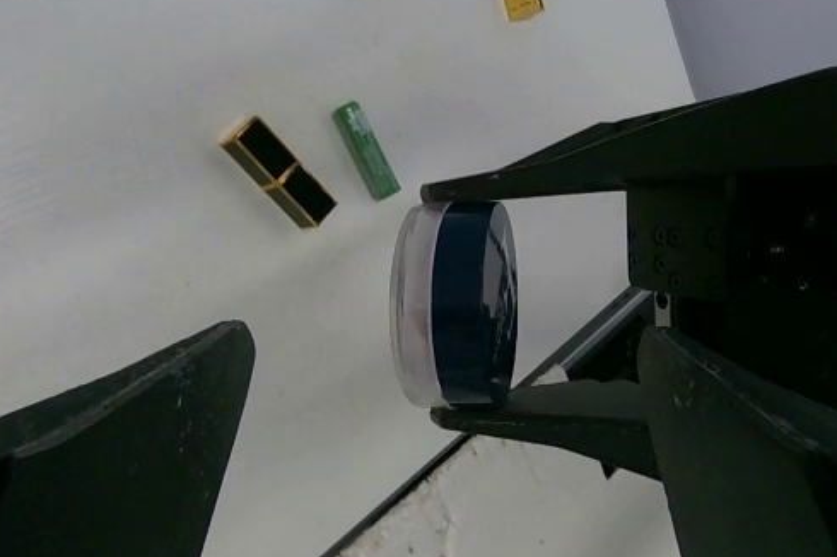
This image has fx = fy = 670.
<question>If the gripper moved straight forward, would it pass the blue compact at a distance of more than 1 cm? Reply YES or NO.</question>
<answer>YES</answer>
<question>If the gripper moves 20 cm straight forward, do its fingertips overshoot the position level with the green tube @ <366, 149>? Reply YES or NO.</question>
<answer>NO</answer>
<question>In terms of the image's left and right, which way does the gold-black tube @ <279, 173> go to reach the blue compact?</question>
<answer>right</answer>
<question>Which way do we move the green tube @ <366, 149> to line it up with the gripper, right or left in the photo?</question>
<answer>right</answer>
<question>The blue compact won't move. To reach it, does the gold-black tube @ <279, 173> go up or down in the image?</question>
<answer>down</answer>
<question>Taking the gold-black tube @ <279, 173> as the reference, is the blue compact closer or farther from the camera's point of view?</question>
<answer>closer</answer>
